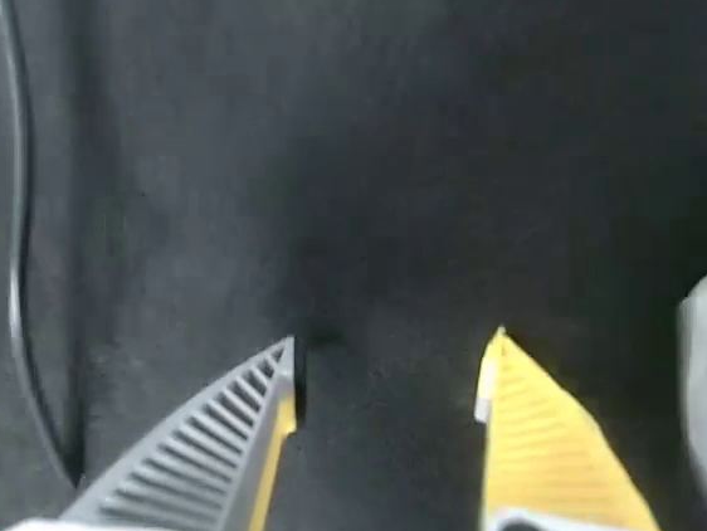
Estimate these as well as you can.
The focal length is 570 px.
**Give me the range from the camera to the spot at pixel column 322, row 403.**
about 13.3cm

**Please report the distance between the lens and the spot at pixel column 47, row 55.**
about 10.7cm

**What's the depth of the spot at pixel column 642, row 478 in this frame?**
about 14.3cm

**I want to know how far the spot at pixel column 20, row 169 is from the camera.**
about 11.3cm

